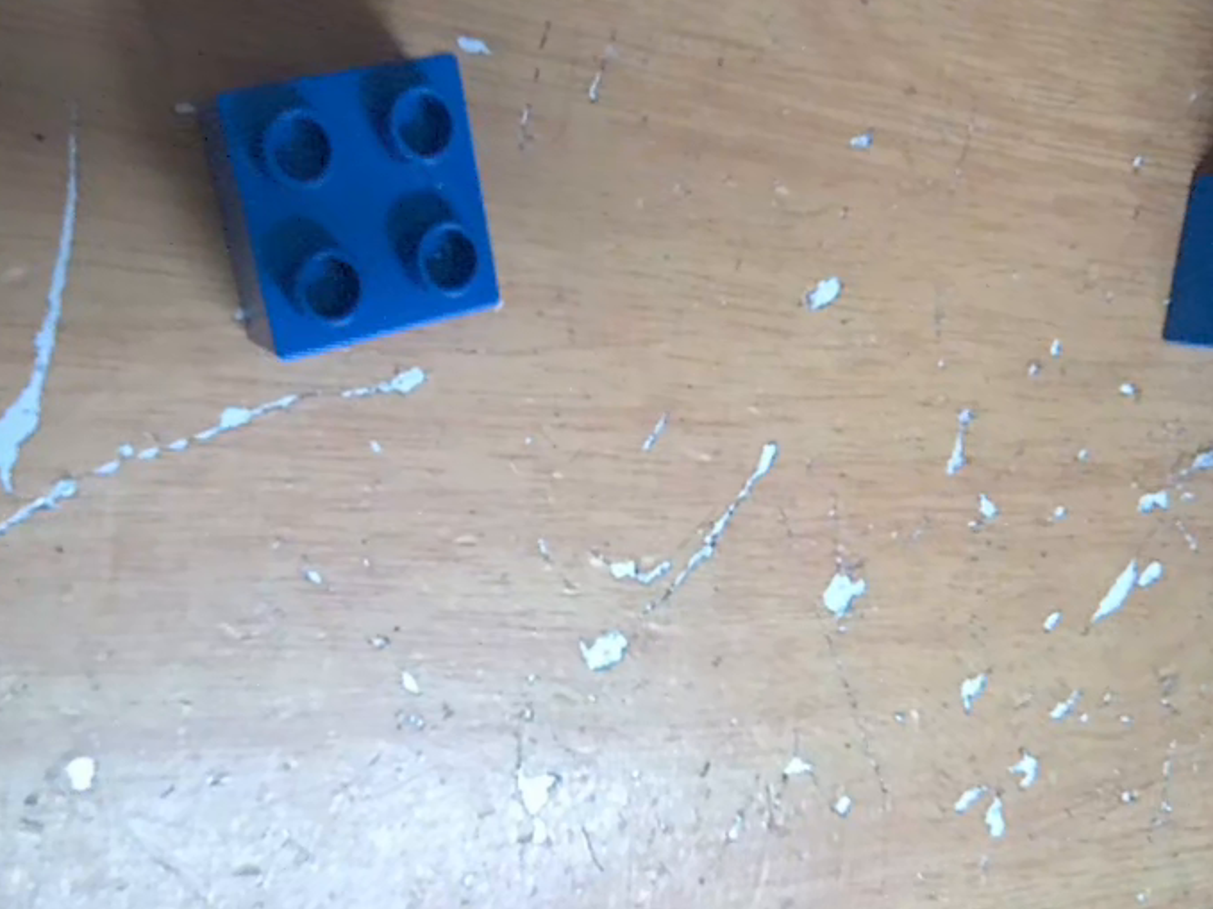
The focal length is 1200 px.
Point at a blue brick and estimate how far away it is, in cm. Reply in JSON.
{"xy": [347, 175], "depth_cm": 15.4}
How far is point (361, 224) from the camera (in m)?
0.156
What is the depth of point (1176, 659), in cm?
27.6
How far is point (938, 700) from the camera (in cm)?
24.6
